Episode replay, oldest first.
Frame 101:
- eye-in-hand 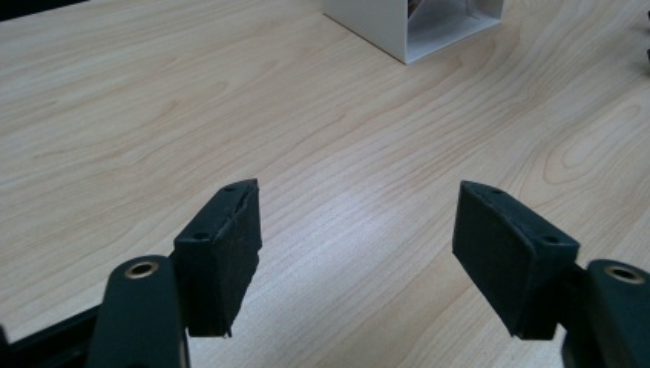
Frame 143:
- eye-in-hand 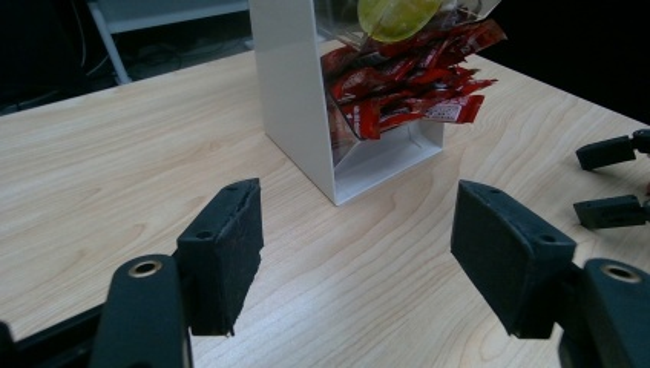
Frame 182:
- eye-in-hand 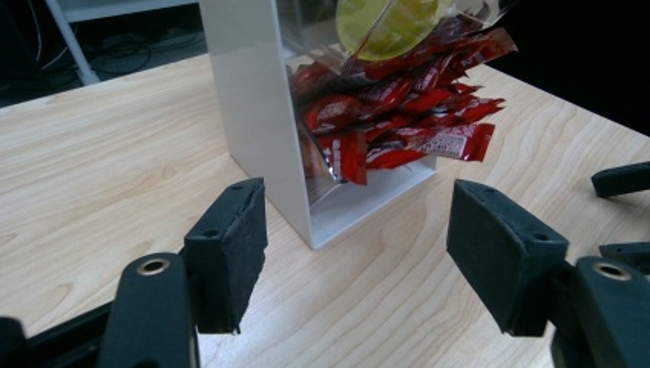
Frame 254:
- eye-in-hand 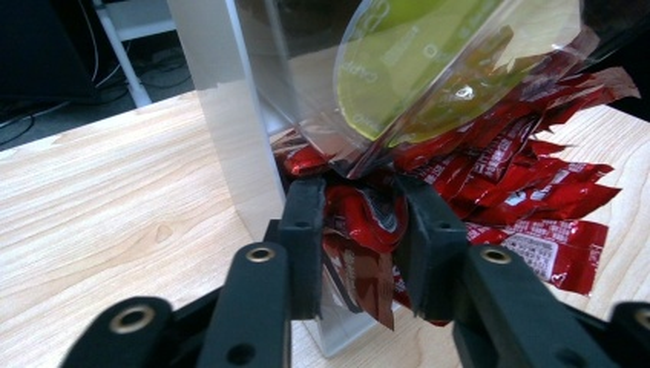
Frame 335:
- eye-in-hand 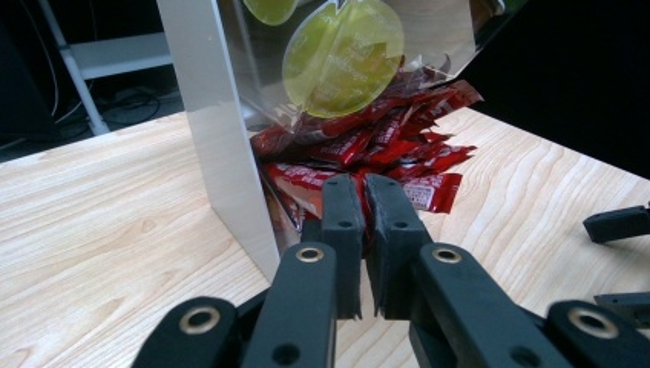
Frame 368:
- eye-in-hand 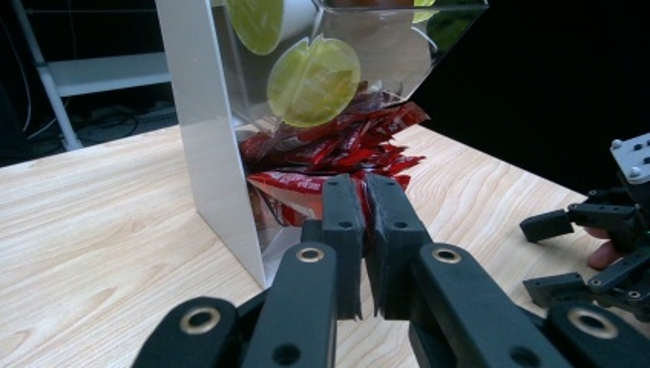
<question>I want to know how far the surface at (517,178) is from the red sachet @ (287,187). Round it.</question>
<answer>37 centimeters</answer>
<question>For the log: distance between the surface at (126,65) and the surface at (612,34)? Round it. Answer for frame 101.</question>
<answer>46 centimeters</answer>
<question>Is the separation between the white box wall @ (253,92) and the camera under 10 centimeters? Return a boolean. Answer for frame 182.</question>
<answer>False</answer>
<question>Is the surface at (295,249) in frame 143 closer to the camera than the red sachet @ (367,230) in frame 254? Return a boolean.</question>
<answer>False</answer>
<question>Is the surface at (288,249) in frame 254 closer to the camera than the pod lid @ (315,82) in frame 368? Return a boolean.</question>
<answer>True</answer>
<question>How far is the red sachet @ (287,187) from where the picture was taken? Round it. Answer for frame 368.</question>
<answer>17 centimeters</answer>
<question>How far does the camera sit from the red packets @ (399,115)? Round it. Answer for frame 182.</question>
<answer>18 centimeters</answer>
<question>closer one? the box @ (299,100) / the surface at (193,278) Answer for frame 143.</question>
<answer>The surface at (193,278)</answer>
